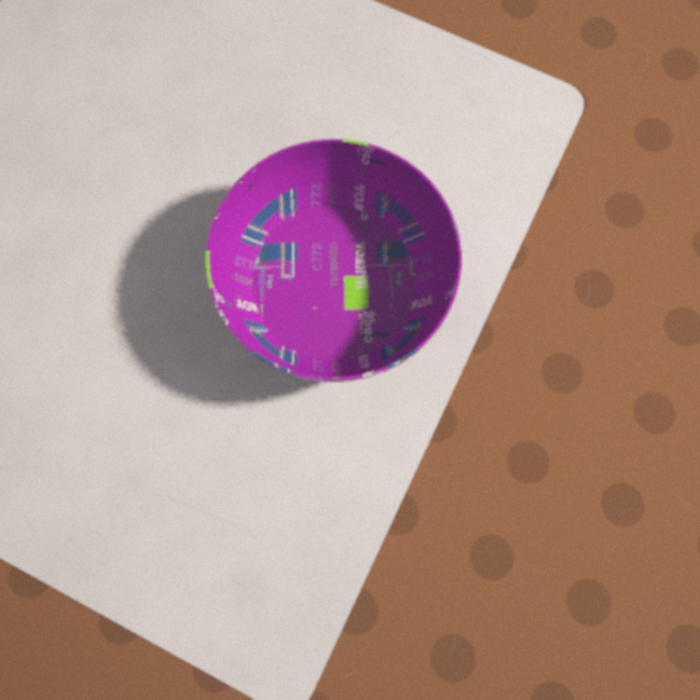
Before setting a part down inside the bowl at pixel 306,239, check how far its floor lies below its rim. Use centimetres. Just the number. 3.2
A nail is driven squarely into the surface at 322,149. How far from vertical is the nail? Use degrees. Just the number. 84
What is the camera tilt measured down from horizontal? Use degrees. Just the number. 77
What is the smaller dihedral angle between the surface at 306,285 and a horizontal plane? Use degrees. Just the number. 0
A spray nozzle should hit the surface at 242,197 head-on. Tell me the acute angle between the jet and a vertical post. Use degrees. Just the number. 79
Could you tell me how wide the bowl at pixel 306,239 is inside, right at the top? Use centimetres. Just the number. 9.6
